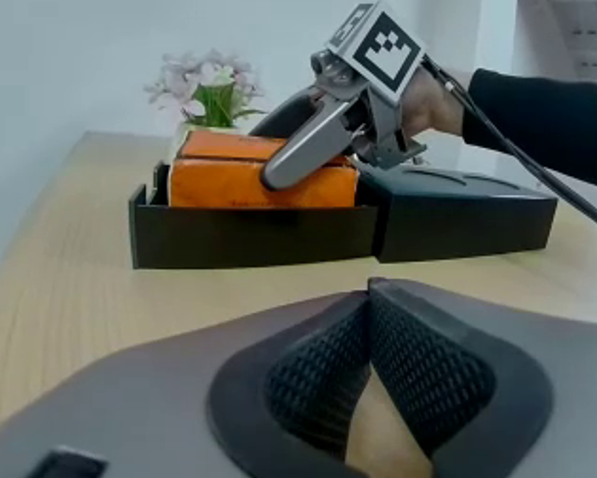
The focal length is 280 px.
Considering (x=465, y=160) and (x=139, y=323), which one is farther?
(x=465, y=160)

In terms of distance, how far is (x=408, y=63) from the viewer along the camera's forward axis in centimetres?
19.5

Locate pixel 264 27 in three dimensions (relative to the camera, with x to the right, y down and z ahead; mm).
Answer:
(-127, -589, 679)

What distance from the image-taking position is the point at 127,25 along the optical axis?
53.4cm

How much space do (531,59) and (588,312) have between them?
2702mm

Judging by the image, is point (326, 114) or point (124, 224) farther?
point (124, 224)

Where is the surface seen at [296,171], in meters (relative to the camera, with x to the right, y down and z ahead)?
(-0.002, -0.050, 0.212)

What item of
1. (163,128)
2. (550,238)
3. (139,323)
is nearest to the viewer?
(139,323)

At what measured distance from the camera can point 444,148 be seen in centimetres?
108.0

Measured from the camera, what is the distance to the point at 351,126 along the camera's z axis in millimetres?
221

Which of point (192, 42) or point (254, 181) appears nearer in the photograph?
point (254, 181)

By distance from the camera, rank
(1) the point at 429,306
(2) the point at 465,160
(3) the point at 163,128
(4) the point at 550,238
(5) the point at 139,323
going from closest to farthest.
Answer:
(1) the point at 429,306 < (5) the point at 139,323 < (4) the point at 550,238 < (3) the point at 163,128 < (2) the point at 465,160

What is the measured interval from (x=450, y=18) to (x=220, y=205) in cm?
134.3

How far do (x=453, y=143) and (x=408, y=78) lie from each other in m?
1.05

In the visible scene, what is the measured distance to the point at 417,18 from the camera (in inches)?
34.54

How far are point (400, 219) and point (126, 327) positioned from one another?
0.676 ft

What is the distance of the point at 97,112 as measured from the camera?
0.61m

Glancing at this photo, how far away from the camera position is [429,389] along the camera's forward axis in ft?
0.27

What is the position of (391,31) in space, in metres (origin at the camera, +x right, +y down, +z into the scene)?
(0.071, -0.166, 0.180)

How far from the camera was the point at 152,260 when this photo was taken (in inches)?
7.97

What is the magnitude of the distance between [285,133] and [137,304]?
202mm

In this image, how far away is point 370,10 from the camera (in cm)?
17.3

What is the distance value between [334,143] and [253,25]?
0.70 metres
